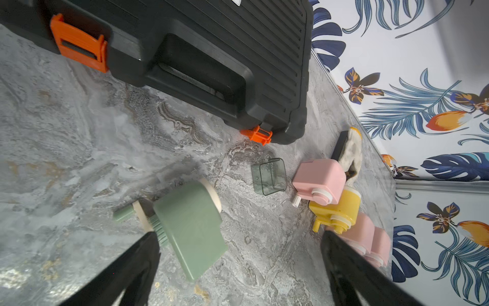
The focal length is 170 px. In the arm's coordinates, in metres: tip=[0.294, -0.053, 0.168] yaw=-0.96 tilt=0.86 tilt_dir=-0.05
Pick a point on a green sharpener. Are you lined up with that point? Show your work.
Green sharpener: at (190, 228)
Spot straight below the gripper: (182, 211)
Offset right in the picture ≈ 0.009 m
Offset up in the picture ≈ -0.016 m
Picture right, in the arm's axes = (cos(yaw), sin(yaw)) = (cos(-0.96), sin(-0.96)) = (0.574, -0.819)
Picture up, in the arm's axes = (-sin(yaw), cos(yaw)) = (0.819, 0.574)
Move = offset right · picture right + offset up · picture up = 0.009 · (0.574, -0.819) + (-0.016) · (0.819, 0.574) = (-0.008, -0.017) m
New position = tip + move = (0.294, -0.053) + (-0.008, -0.017) = (0.286, -0.070) m
Distance to move = √((-0.008)² + (-0.017)²) = 0.019 m
Lined up (within 0.02 m)? 0.019 < 0.02, so yes
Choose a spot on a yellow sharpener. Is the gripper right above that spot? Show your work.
Yellow sharpener: at (344, 209)
Spot straight below the gripper: (182, 211)
Offset right in the picture ≈ 0.295 m
Offset up in the picture ≈ -0.025 m
Picture right, in the arm's axes = (cos(yaw), sin(yaw)) = (cos(-0.96), sin(-0.96)) = (0.574, -0.819)
Picture up, in the arm's axes = (-sin(yaw), cos(yaw)) = (0.819, 0.574)
Move = offset right · picture right + offset up · picture up = 0.295 · (0.574, -0.819) + (-0.025) · (0.819, 0.574) = (0.149, -0.256) m
New position = tip + move = (0.294, -0.053) + (0.149, -0.256) = (0.443, -0.309) m
Distance to move = √(0.149² + (-0.256)²) = 0.296 m
Lined up (within 0.02 m)? 0.296 ≥ 0.02, so no
